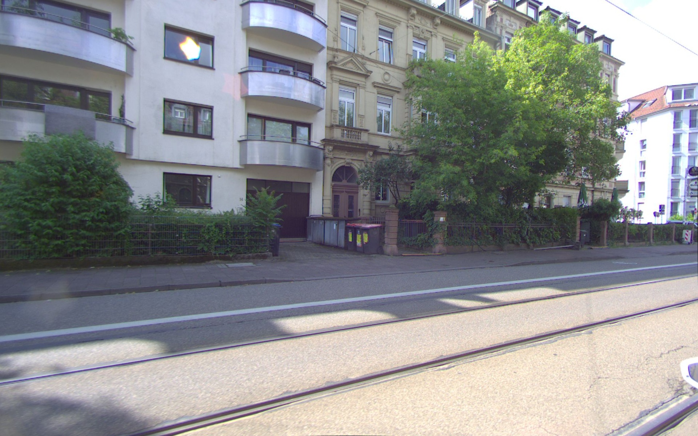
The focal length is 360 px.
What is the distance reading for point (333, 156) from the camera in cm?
1873

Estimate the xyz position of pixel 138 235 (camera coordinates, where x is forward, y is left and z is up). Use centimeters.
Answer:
(957, 570, -39)

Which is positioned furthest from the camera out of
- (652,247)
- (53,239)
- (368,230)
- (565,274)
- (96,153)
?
(652,247)

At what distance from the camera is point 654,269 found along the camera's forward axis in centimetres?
1135

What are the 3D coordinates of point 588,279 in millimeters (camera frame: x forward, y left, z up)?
(9094, -6005, -1435)

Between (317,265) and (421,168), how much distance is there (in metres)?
9.94

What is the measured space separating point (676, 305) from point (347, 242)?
989 centimetres

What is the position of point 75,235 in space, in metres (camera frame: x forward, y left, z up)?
(8.77, 6.76, -0.35)

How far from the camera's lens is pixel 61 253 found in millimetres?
8855

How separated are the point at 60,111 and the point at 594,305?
1582 centimetres

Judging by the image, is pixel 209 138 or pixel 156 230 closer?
pixel 156 230

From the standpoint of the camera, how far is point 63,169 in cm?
843

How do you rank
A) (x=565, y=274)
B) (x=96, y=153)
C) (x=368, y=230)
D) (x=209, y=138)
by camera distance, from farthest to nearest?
(x=209, y=138) → (x=368, y=230) → (x=565, y=274) → (x=96, y=153)

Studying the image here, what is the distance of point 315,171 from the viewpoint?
18.1 m

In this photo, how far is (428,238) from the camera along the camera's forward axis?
1497 cm

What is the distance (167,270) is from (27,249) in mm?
3524

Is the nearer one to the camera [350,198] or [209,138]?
[209,138]

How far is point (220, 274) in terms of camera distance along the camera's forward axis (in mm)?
8321

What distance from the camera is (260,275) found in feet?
27.5

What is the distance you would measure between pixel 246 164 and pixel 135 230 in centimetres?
753

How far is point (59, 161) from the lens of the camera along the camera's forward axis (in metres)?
8.49

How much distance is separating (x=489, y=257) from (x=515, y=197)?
19.1ft

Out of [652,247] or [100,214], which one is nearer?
[100,214]
